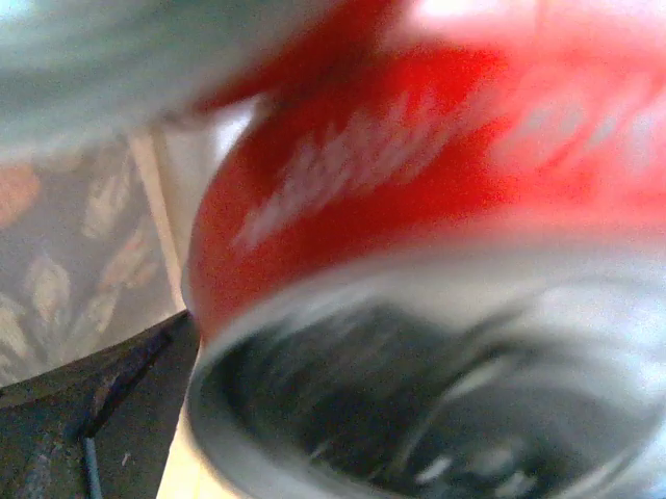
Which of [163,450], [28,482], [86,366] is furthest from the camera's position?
[163,450]

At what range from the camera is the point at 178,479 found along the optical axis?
18.4 cm

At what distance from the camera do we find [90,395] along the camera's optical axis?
3.14 inches

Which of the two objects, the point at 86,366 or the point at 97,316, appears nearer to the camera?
the point at 86,366

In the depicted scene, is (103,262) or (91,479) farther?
(103,262)

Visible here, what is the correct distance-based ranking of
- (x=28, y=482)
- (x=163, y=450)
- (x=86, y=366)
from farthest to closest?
(x=163, y=450), (x=86, y=366), (x=28, y=482)

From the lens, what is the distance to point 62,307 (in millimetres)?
113

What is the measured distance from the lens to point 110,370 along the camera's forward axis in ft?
0.287

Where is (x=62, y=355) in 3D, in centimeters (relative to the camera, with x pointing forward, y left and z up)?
(11.6, 7.8, -2.9)

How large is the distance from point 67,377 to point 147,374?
0.026 meters

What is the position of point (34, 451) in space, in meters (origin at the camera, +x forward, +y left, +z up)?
(0.065, 0.048, -0.032)

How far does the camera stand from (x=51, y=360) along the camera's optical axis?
0.113 metres

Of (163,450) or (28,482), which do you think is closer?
(28,482)

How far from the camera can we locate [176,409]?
4.95 inches

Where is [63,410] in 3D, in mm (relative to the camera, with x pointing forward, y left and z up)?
(72, 48, -28)

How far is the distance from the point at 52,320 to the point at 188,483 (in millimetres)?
116

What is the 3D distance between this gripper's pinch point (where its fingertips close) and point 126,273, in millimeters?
68

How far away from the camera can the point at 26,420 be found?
0.207ft

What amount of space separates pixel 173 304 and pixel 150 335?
5.4 cm

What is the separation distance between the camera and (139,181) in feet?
0.427

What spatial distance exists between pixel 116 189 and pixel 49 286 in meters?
0.033

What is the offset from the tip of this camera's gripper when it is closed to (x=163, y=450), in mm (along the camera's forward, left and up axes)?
(-33, 45, -37)

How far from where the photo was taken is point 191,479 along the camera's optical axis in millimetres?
187

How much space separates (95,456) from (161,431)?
3.4 centimetres

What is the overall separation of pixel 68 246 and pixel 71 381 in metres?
0.048
